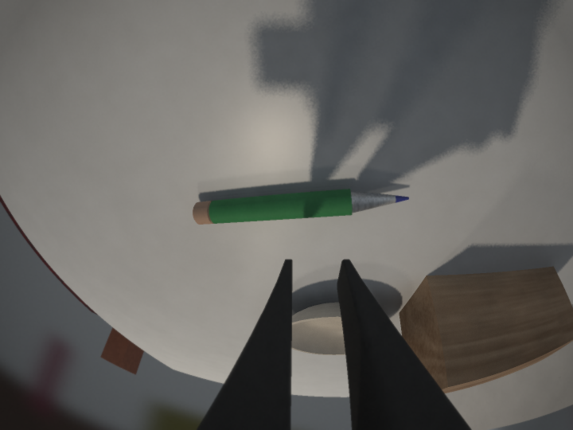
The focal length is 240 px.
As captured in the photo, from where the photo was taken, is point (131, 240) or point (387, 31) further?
point (131, 240)

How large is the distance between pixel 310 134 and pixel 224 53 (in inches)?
1.79

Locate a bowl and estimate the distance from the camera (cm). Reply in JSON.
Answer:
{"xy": [318, 331], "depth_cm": 20.6}

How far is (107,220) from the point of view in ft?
0.472

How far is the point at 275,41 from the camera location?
0.067 metres

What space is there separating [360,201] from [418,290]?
10.5 cm

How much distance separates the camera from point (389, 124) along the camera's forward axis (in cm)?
8.3

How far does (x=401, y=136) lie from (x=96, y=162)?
16.0 cm

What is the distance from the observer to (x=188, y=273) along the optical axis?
0.173m

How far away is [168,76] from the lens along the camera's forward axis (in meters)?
0.077

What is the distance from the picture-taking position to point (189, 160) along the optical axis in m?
0.104

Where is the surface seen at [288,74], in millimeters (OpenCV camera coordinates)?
(1, -50, 75)

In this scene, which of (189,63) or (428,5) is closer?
(428,5)

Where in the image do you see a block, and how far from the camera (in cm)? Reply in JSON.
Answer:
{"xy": [486, 324], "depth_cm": 10.8}

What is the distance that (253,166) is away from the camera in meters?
0.103

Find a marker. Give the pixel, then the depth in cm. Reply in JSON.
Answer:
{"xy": [290, 206], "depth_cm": 10.3}

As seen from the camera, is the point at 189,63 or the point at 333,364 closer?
the point at 189,63

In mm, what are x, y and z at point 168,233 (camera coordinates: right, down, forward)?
(-77, 12, 143)

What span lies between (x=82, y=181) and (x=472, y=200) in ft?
0.778

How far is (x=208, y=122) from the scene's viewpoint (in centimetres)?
9.1
